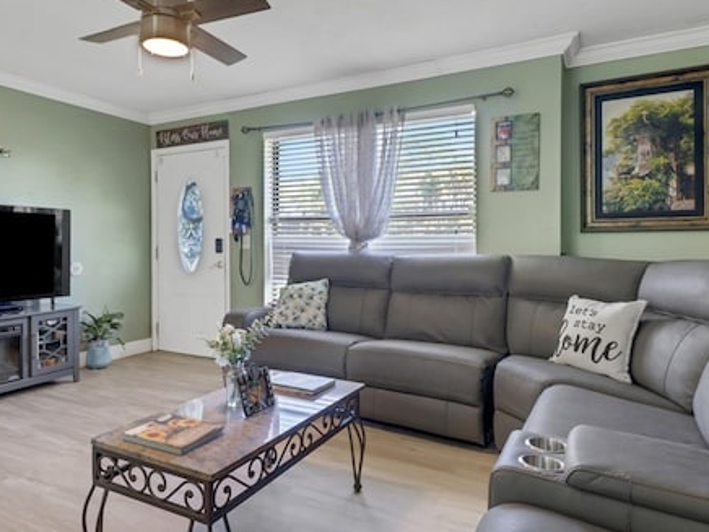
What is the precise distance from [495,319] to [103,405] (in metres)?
2.76

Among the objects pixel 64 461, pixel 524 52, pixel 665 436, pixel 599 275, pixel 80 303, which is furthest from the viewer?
pixel 80 303

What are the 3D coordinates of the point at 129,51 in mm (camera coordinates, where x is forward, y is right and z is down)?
(3426, -1610, -1524)

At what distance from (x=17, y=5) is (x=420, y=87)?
271 centimetres

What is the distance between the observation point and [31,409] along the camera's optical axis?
3208mm

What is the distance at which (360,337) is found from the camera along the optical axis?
134 inches

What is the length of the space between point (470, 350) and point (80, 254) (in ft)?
11.8

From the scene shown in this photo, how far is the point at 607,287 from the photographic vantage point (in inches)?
116

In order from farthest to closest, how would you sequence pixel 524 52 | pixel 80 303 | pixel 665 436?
pixel 80 303
pixel 524 52
pixel 665 436

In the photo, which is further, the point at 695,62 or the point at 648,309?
the point at 695,62

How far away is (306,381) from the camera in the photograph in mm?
2300

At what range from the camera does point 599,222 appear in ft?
11.6

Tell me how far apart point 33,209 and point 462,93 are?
11.3 ft

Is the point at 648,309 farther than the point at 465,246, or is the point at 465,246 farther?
the point at 465,246

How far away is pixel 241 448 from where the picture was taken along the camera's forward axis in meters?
1.54

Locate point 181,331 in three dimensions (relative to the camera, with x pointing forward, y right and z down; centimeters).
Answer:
(500, -183, 69)

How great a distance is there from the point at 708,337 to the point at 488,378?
1.02 metres

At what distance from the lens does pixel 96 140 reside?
15.0 feet

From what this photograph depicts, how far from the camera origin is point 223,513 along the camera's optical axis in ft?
4.54

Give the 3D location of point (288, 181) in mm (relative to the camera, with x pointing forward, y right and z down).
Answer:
(4469, -614, -768)

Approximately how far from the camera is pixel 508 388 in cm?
263

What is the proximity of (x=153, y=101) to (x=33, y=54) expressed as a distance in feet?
4.23

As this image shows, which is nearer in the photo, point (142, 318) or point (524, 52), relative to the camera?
point (524, 52)
